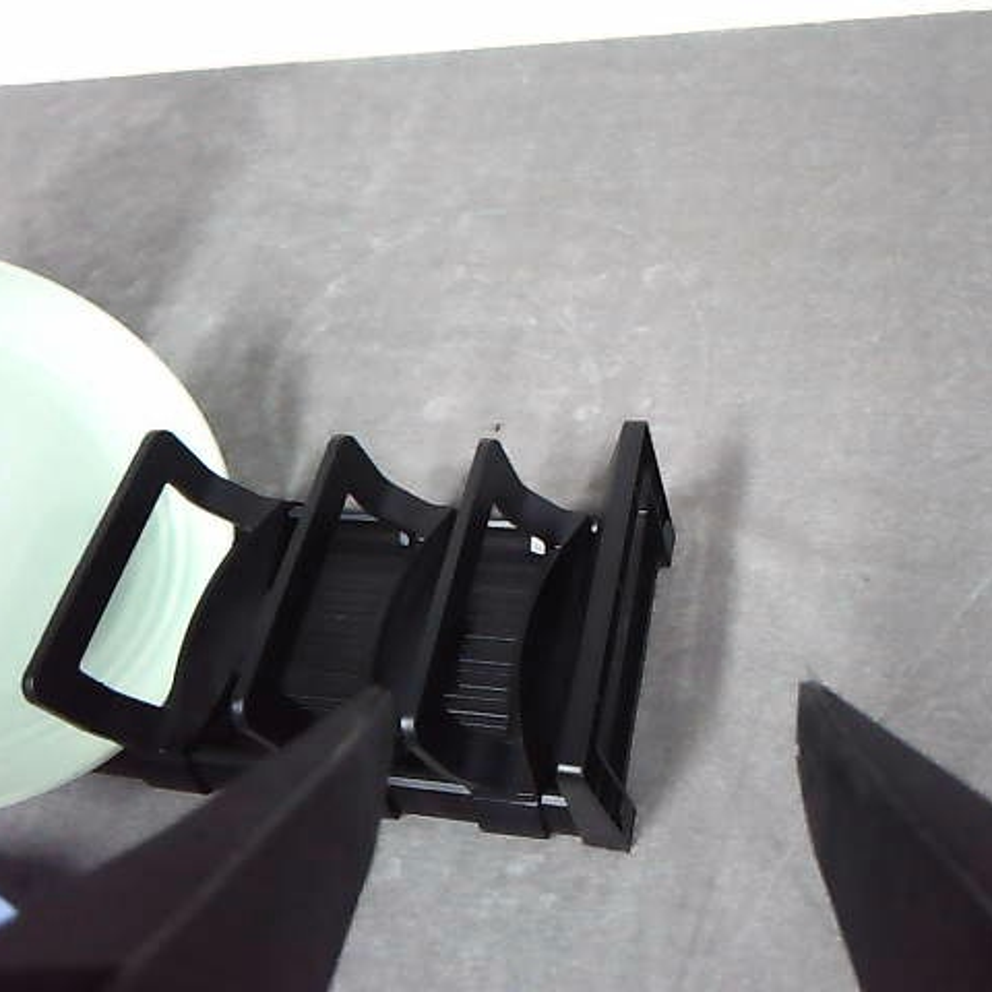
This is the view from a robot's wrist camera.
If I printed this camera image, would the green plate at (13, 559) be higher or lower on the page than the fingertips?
The green plate at (13, 559) is higher in the camera image.
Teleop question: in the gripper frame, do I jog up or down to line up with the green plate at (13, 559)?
It's down in the gripper's frame.
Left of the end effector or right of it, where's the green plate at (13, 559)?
I'd say left.
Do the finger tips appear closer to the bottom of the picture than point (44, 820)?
No.
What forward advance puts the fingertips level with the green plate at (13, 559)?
22.7 cm along the approach axis.
